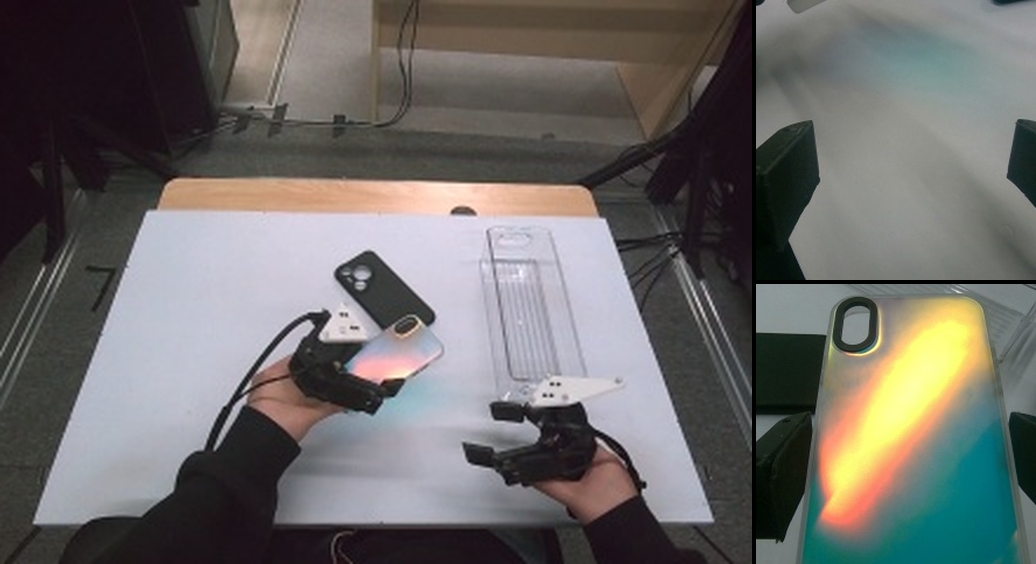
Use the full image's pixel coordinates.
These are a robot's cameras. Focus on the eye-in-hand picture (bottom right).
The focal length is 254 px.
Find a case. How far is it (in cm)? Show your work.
Position in the image: (910, 441)
Endpoints: (817, 429), (1007, 429)
Apparent size = 1007 - 817 = 190 px
Actual size ≈ 6.1 cm
Depth = focal length * actual size / apparent size = 254 * 6.1 / 190 = 8.2 cm
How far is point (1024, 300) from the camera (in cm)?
28.5
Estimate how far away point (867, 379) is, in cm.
8.7
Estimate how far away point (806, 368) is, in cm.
19.5
